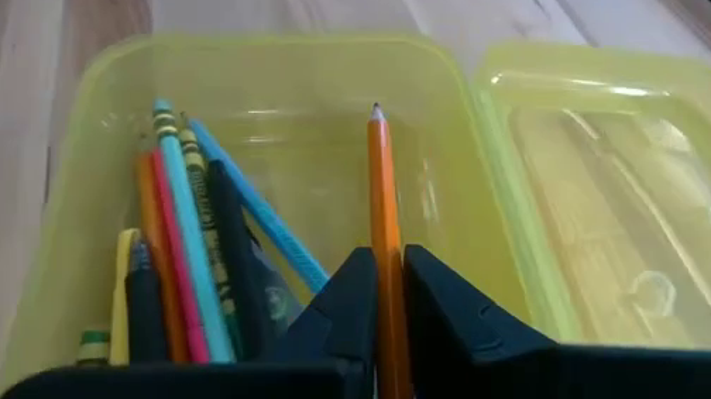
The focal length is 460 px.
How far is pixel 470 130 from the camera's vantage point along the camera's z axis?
0.162m

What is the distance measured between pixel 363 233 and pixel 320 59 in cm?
7.2

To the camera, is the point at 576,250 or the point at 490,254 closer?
the point at 490,254

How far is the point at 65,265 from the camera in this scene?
0.515 feet

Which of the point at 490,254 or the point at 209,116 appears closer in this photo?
the point at 490,254

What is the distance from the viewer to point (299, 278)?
0.155 metres

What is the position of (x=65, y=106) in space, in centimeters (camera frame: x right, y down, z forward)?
(-12.7, -4.1, 19.3)

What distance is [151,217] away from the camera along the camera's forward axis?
15.8 cm

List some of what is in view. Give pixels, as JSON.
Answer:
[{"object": "orange pencil", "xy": [378, 200]}]

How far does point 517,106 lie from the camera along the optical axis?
0.711ft

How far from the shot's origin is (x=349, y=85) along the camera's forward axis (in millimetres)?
195

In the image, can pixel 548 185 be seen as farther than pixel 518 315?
Yes

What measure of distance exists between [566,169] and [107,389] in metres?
0.200

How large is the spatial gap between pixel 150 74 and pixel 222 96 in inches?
1.17

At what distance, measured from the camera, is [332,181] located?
185mm

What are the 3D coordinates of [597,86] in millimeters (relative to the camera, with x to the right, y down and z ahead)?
(120, -56, 228)

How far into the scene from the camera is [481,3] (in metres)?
0.257
